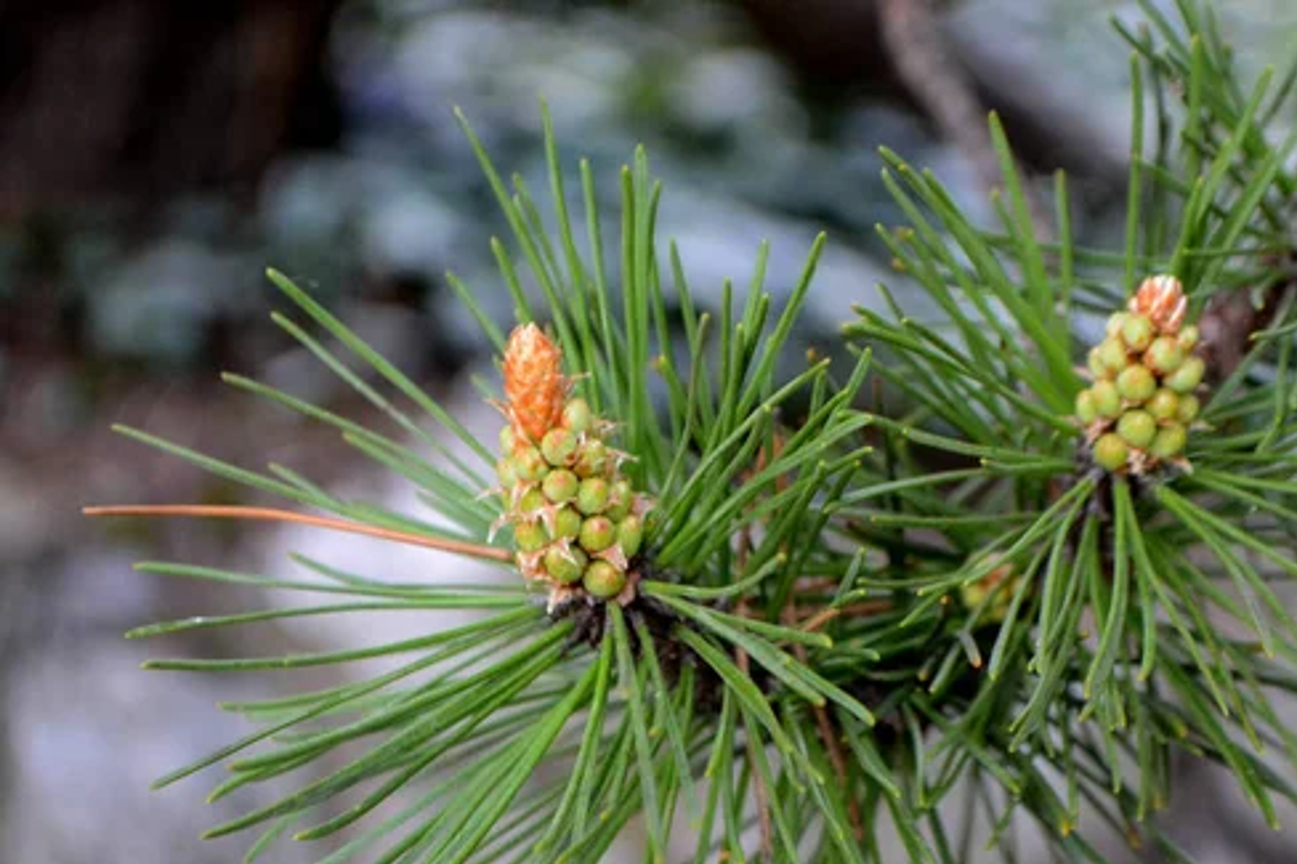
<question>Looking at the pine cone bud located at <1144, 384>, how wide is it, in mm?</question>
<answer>around 16 mm</answer>
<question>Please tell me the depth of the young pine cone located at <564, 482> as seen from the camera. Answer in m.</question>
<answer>around 0.245 m</answer>
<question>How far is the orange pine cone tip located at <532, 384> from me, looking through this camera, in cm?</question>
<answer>around 23.6 cm</answer>
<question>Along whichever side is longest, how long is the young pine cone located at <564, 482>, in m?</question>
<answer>around 0.039 m</answer>
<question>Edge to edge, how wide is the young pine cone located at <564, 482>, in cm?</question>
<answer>around 1.8 cm</answer>
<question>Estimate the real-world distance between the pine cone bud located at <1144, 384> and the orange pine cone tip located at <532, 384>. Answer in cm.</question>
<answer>around 8.8 cm</answer>
